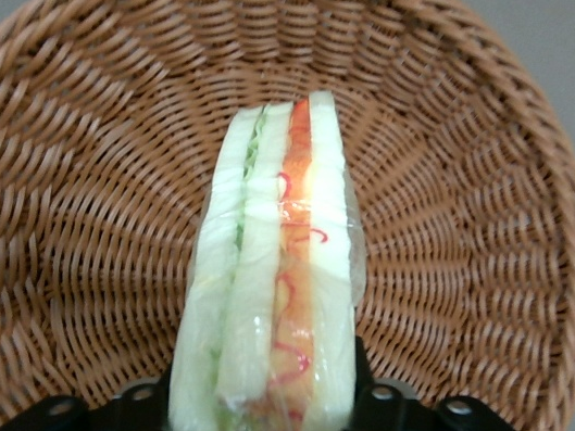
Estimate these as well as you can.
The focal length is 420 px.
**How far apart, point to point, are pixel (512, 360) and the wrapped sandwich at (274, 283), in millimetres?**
143mm

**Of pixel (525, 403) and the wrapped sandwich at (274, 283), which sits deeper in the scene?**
Pixel (525, 403)

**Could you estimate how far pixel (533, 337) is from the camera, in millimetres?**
193mm

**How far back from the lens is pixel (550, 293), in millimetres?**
190mm

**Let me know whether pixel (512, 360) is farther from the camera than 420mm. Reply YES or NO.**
NO

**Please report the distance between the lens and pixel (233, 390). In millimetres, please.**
111mm

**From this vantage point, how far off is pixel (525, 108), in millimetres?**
183mm

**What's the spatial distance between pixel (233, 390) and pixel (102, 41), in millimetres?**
156mm

